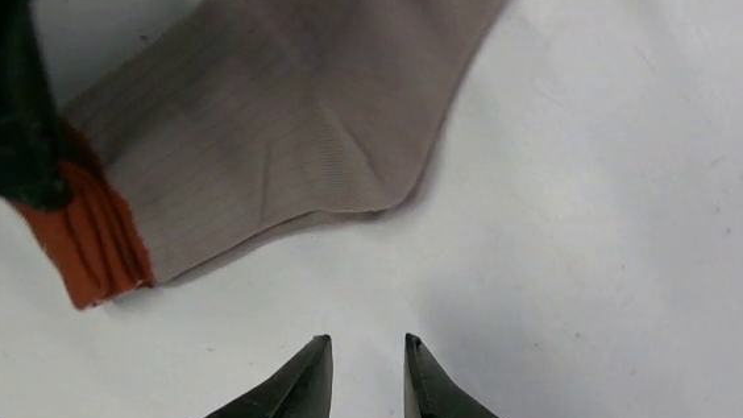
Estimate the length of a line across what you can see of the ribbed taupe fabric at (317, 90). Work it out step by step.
Real span ≈ 15.2 cm
Edge pixels: (101, 161), (481, 37)
Apparent span = √((481 - 101)² + (161 - 37)²) = 400 px
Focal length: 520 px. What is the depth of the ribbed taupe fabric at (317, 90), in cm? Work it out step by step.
Depth = focal length × real span / apparent span = 520 × 15.2 / 400 = 19.8 cm
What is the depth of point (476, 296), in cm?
21.5
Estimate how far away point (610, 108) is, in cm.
19.2
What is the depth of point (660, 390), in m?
0.223
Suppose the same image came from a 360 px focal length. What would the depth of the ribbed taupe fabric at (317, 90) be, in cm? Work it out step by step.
Depth = focal length × real span / apparent span = 360 × 15.2 / 400 = 13.7 cm
